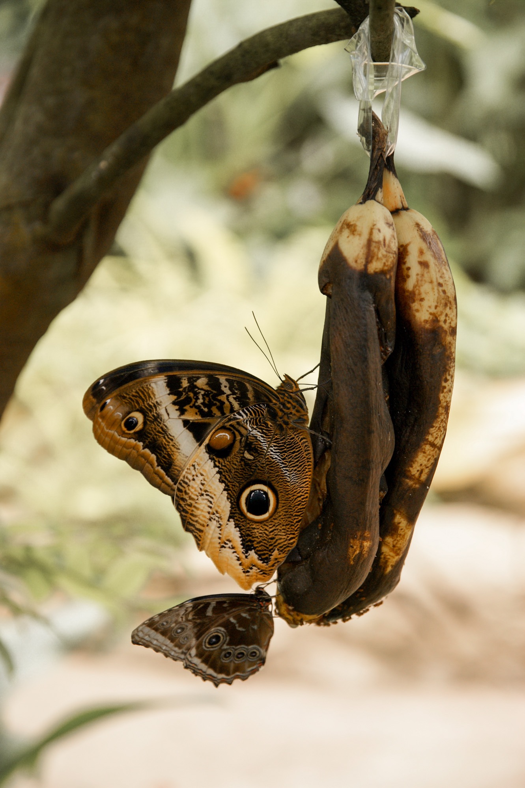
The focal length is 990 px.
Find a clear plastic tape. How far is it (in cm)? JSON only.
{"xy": [383, 75], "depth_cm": 34.4}
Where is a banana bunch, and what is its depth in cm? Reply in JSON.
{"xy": [404, 391], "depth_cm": 35.2}
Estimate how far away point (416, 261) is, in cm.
33.8
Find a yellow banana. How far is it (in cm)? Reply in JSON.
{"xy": [413, 390], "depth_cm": 34.7}
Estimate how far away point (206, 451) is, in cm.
38.8
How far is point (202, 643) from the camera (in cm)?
40.7
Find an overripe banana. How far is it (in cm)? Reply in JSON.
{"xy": [348, 410], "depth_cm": 32.6}
